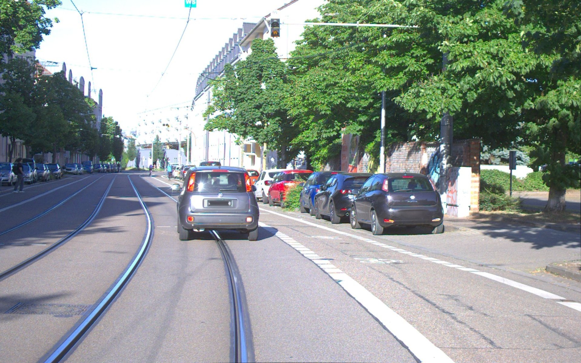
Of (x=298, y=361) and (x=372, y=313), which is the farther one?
(x=372, y=313)

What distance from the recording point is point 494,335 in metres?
9.32

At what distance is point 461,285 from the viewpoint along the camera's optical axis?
13.7 meters

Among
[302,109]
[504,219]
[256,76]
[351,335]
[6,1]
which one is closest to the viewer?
[351,335]

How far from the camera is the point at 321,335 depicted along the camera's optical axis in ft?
30.8

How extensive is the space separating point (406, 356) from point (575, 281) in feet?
23.4

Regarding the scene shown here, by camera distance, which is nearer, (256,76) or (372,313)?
(372,313)

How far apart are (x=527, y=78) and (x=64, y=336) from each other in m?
20.3

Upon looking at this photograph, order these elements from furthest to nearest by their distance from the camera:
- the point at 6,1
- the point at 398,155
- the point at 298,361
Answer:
the point at 398,155
the point at 6,1
the point at 298,361

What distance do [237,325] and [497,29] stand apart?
17270 mm

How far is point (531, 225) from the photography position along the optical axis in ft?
83.3

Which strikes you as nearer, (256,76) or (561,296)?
(561,296)

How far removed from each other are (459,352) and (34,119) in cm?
6202

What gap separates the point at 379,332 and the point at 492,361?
1.59 meters

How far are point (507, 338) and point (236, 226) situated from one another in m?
11.3

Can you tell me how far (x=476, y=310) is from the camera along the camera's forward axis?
437 inches

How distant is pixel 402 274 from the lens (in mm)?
14839

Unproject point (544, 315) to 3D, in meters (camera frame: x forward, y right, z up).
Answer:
(10.87, 2.68, -1.44)

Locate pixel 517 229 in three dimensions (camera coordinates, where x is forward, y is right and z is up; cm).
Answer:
(2445, 540, -121)

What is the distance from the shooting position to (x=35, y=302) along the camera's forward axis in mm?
11220

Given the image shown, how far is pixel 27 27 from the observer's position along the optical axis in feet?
112

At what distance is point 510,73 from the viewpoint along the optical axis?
24.0m

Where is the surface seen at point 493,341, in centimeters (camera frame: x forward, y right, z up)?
(900, 178, -141)
